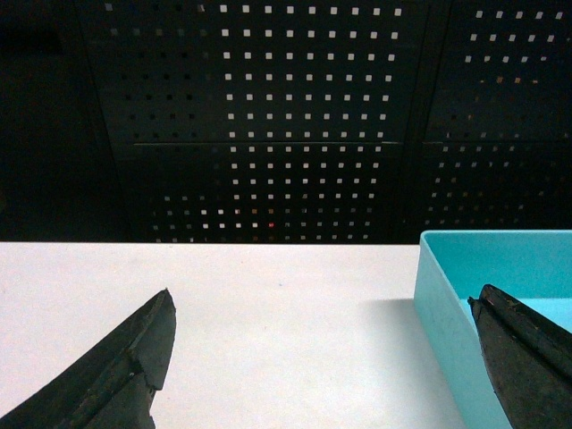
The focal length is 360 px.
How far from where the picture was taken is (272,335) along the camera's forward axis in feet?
1.339

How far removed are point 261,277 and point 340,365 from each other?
0.537ft

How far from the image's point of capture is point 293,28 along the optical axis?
0.625m

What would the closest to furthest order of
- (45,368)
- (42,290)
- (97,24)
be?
1. (45,368)
2. (42,290)
3. (97,24)

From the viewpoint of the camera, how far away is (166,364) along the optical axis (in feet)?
0.312

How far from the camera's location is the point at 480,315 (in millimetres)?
98

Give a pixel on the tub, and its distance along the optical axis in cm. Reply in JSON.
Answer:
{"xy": [447, 296], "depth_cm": 34.3}

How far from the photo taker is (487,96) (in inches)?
28.15

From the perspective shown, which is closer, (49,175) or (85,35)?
(85,35)

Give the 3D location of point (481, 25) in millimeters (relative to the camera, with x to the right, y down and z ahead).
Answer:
(335, -356, 644)

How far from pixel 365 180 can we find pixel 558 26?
44.3 centimetres

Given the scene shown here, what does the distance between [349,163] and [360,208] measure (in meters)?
0.118

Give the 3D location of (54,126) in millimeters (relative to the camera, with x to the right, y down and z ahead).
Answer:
(-469, -190, 702)

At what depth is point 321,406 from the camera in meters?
0.339

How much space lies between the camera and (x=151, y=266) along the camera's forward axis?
19.86 inches

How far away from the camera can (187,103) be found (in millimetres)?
685

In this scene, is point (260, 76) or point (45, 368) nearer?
point (45, 368)

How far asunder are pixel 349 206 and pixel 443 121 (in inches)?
10.33
